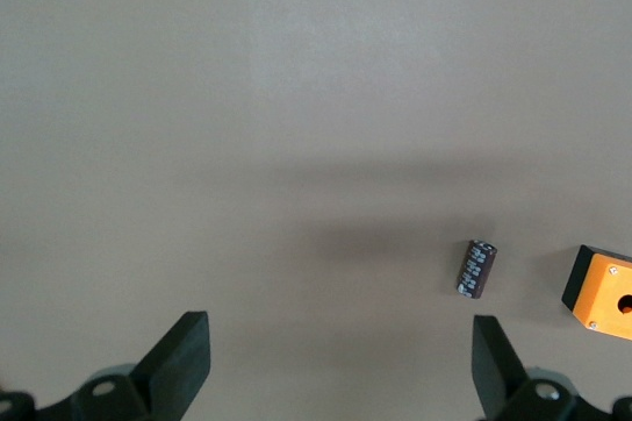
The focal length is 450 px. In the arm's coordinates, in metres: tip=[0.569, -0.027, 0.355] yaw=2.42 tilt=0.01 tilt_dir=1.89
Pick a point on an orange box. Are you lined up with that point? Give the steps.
Orange box: at (612, 293)
Going straight down, the gripper lands at: (358, 176)
Gap right in the image ≈ 0.272 m
Gap up in the image ≈ -0.122 m
Image right, in the arm's axes = (cos(yaw), sin(yaw)) = (cos(2.42), sin(2.42)) = (-0.751, 0.661)
Image up, in the arm's axes = (-sin(yaw), cos(yaw)) = (-0.661, -0.751)
Move = gap right × image right + gap up × image up = 0.272 × (-0.751, 0.661) + (-0.122) × (-0.661, -0.751) = (-0.124, 0.271) m
Goal = tip + move = (0.569, -0.027) + (-0.124, 0.271) = (0.445, 0.244) m
Distance to move = √((-0.124)² + 0.271²) = 0.298 m
Lined up (within 0.02 m)? 0.298 ≥ 0.02, so no
